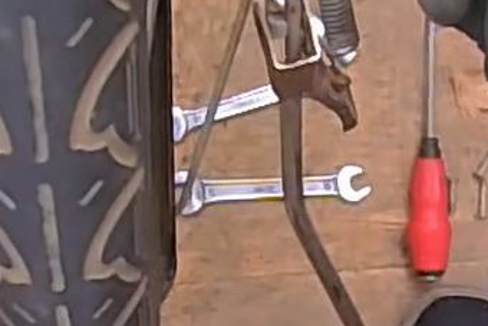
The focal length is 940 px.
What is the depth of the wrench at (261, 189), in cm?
75.0
